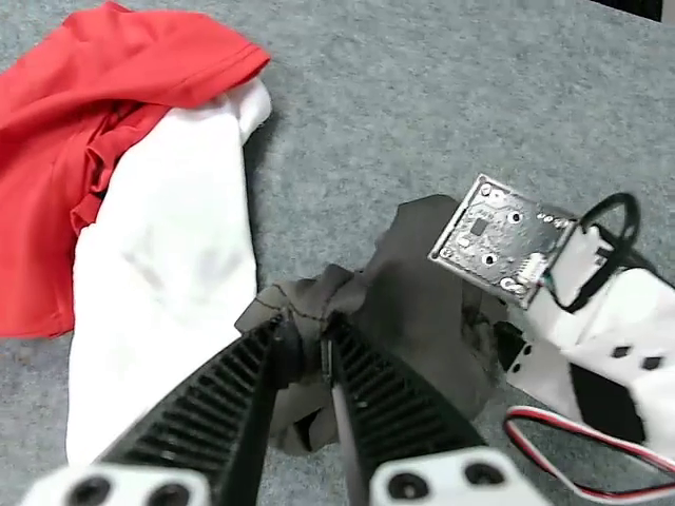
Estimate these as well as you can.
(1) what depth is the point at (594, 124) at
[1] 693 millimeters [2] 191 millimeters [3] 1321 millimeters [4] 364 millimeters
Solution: [4] 364 millimeters
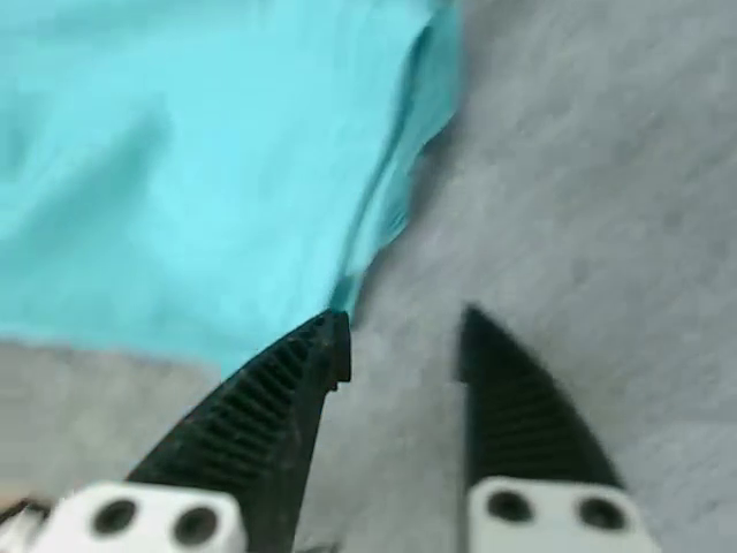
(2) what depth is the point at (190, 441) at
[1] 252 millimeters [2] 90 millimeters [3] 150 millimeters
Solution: [2] 90 millimeters
